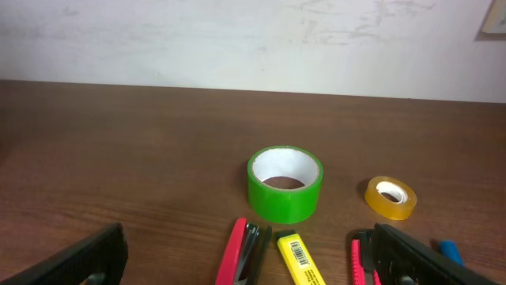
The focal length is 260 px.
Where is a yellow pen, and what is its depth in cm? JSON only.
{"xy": [304, 272], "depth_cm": 23.2}
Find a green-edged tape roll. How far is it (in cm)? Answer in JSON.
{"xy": [285, 206], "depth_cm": 27.9}
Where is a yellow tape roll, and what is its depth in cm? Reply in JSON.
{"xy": [383, 185], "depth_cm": 32.4}
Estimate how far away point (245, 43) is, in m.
0.575
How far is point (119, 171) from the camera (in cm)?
38.0
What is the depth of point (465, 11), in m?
0.477
